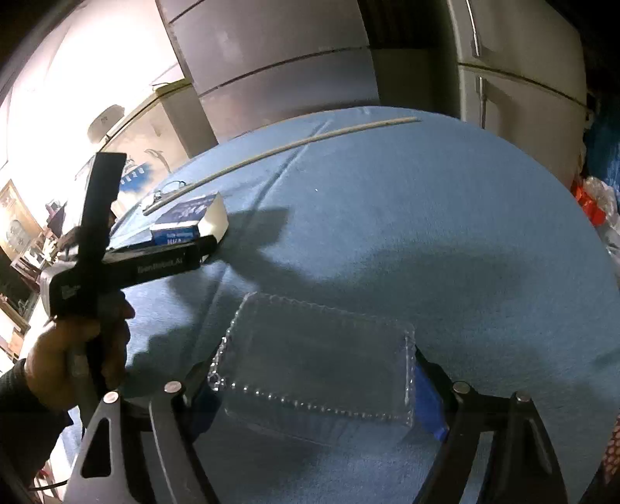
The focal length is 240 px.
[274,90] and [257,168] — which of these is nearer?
[257,168]

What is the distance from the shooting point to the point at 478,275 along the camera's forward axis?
0.13 metres

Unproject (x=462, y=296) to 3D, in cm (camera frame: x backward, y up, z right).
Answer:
(-12.8, -1.7, 9.4)

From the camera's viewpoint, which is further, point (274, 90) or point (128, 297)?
point (274, 90)

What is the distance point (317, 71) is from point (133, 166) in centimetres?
98.7

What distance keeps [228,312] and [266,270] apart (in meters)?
0.04

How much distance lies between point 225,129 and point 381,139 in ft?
1.92

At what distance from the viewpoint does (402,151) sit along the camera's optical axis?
0.881ft

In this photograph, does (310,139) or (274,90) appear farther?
(274,90)

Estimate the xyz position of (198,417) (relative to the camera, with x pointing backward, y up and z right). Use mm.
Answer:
(-65, -52, -40)

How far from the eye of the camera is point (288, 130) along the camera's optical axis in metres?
0.45

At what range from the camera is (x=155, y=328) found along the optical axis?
7.28 inches

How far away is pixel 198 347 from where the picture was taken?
0.532 feet

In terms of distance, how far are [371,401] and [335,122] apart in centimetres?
48.5

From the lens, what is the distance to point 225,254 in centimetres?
21.6

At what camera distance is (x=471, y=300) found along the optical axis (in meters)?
0.12

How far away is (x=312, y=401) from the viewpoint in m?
0.07

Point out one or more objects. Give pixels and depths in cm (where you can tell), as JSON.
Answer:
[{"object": "box", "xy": [190, 220], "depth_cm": 19.5}, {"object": "clear plastic tray", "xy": [317, 360]}]
